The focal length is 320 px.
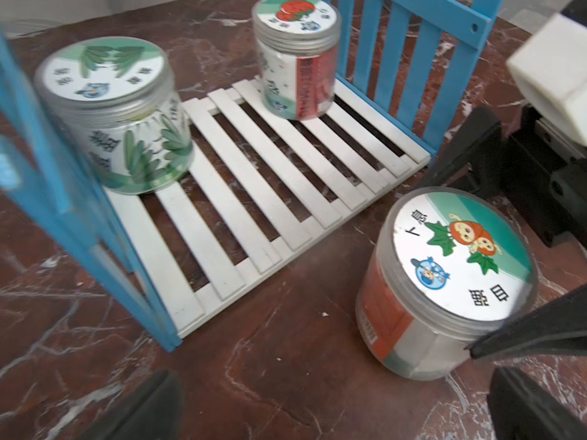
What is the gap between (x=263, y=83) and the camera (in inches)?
13.17

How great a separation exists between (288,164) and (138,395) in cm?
24.3

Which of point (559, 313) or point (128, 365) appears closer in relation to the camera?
point (559, 313)

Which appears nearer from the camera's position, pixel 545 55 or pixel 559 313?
pixel 545 55

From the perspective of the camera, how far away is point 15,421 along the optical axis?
8.80 inches

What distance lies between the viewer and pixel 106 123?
23.4cm

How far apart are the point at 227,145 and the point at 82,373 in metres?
0.20

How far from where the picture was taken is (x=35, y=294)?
0.876 ft

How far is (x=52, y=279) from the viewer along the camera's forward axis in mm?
273

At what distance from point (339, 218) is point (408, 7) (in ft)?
0.60

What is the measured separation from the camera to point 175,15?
50.6 centimetres

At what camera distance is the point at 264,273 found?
25.4 centimetres

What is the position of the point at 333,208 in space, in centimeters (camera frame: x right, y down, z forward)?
(3.7, -1.0, 28.3)

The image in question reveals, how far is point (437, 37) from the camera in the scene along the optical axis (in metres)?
0.26

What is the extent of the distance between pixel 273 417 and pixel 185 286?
0.337ft

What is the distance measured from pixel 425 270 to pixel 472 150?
7.7cm

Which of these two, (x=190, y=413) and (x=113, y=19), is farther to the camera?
(x=113, y=19)

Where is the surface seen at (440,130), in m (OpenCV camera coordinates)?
(0.148, -0.084, 0.302)

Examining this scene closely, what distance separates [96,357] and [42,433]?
0.140ft

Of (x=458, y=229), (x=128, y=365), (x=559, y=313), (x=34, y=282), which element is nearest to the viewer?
(x=559, y=313)

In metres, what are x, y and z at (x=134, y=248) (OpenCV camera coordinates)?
(-0.119, 0.020, 0.265)

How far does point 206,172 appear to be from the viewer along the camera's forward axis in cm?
30.6

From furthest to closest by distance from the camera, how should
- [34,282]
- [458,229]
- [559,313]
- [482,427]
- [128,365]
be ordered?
[34,282]
[128,365]
[482,427]
[458,229]
[559,313]
